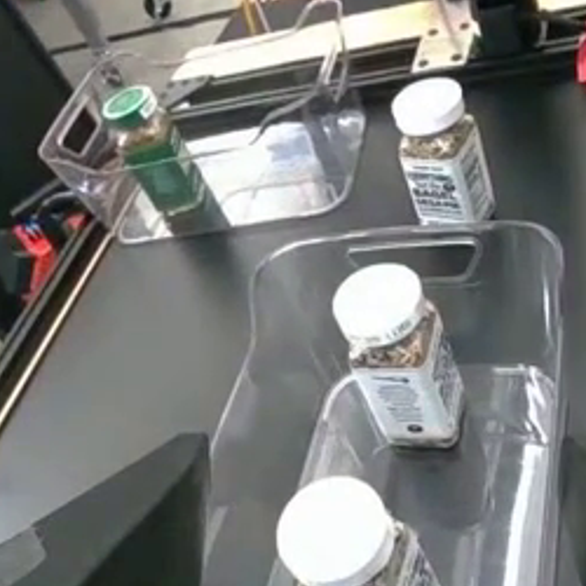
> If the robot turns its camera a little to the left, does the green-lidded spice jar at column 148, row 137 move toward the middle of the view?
yes
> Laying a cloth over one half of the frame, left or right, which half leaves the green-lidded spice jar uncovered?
right
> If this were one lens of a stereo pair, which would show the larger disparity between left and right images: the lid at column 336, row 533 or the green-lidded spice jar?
the lid
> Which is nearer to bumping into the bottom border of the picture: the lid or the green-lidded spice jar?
the lid
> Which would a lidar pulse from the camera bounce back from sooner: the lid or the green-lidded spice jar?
the lid
